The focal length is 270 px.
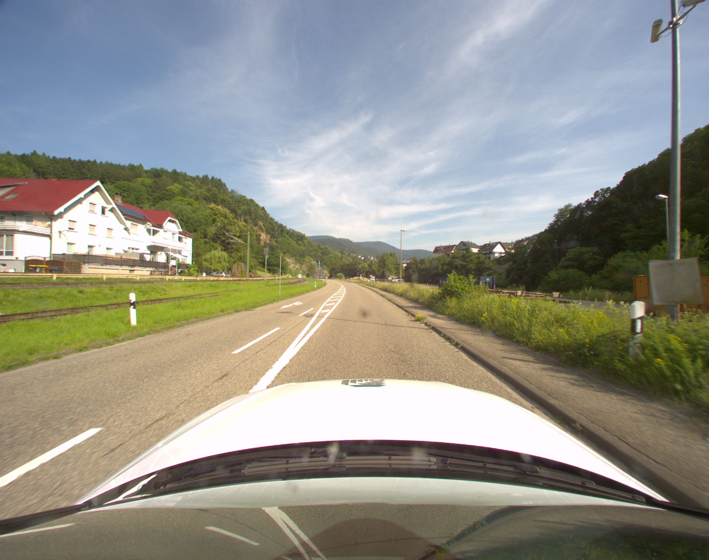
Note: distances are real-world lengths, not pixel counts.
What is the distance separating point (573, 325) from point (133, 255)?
47.7 metres

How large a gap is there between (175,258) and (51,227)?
69.3 ft

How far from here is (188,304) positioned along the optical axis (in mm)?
13739

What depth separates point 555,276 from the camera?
149 ft

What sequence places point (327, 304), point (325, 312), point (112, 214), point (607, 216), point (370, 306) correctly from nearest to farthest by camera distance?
1. point (325, 312)
2. point (370, 306)
3. point (327, 304)
4. point (112, 214)
5. point (607, 216)

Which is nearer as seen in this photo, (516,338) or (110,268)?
(516,338)

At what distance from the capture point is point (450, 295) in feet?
40.8

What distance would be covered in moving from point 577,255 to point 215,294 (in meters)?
93.3

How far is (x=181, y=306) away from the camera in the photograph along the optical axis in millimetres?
13112

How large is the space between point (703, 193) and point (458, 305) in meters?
86.1

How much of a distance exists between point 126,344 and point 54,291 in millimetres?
12004

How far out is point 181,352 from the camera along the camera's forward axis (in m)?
5.73

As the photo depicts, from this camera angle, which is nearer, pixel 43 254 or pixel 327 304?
pixel 327 304

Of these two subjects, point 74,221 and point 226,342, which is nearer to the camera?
point 226,342

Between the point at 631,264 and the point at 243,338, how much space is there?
1657 inches

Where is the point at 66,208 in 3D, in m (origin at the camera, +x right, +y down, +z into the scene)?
(-33.57, -7.93, 30.42)

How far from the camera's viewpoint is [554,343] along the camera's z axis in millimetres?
5009

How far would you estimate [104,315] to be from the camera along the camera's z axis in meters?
10.1

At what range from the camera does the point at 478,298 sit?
408 inches

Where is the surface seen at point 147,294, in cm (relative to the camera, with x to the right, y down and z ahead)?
(-1514, 114, 1895)

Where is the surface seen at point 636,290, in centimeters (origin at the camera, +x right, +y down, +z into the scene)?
(1580, 69, 1516)

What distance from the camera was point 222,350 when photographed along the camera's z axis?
6012 millimetres

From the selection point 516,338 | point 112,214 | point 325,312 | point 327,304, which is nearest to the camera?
point 516,338
